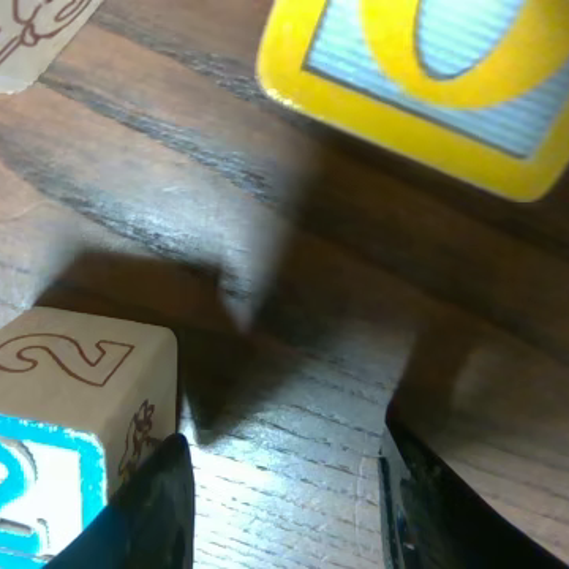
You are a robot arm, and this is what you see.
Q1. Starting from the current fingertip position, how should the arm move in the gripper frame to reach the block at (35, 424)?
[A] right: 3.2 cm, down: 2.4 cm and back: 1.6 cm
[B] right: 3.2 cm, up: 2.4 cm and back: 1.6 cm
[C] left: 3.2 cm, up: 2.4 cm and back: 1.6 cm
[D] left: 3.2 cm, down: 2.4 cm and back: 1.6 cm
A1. [C] left: 3.2 cm, up: 2.4 cm and back: 1.6 cm

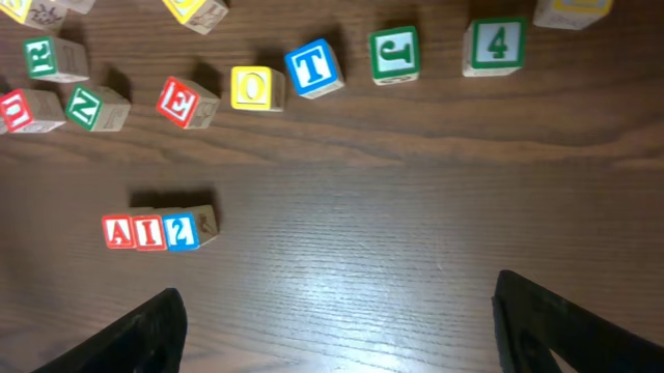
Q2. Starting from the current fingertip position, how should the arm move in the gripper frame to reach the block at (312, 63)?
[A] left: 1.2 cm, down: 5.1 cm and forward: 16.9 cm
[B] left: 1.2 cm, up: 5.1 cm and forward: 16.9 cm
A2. [B] left: 1.2 cm, up: 5.1 cm and forward: 16.9 cm

